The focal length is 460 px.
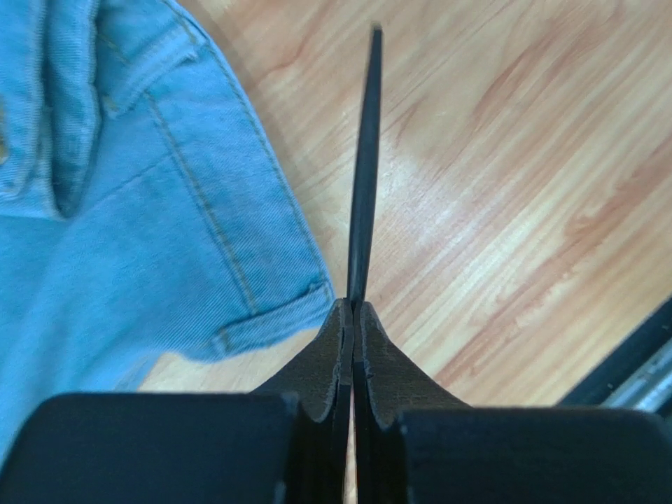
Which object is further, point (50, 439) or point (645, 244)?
point (645, 244)

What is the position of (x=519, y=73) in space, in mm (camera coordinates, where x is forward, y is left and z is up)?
(240, -99, 96)

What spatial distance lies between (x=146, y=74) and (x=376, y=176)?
0.396 ft

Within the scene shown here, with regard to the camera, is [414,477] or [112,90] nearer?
[414,477]

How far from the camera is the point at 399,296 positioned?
254 millimetres

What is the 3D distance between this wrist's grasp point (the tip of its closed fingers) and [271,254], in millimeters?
72

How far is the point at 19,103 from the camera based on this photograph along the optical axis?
19.8 cm

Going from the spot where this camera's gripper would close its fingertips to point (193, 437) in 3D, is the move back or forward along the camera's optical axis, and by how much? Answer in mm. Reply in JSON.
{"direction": "back", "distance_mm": 117}

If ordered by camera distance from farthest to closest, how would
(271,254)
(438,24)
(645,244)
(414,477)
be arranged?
(645,244) > (438,24) > (271,254) > (414,477)

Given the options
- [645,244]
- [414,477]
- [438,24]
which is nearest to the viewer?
[414,477]

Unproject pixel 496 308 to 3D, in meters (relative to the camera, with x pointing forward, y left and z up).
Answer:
(0.258, -0.093, -0.033)

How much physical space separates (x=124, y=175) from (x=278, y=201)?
0.07 meters

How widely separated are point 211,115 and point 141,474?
0.649ft

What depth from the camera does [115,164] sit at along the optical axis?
211 mm

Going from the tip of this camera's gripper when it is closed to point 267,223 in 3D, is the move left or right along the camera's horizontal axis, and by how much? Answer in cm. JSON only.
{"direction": "left", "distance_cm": 3.7}

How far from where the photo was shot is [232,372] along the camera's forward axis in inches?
10.09

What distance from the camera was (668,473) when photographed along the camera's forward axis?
0.03 meters

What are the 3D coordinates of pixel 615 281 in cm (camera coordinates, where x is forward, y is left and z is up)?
(25.9, -16.5, -1.7)

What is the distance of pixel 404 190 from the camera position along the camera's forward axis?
24.6 centimetres

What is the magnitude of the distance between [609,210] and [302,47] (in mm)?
193

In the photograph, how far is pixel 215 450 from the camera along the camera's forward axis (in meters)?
0.03

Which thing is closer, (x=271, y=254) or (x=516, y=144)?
(x=271, y=254)

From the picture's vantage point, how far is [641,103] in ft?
0.81

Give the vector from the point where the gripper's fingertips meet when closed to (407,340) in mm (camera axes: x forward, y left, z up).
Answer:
(109, -35, -30)

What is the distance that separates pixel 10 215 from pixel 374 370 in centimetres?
20.5

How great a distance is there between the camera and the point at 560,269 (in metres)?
0.26

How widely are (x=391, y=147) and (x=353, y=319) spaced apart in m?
0.14
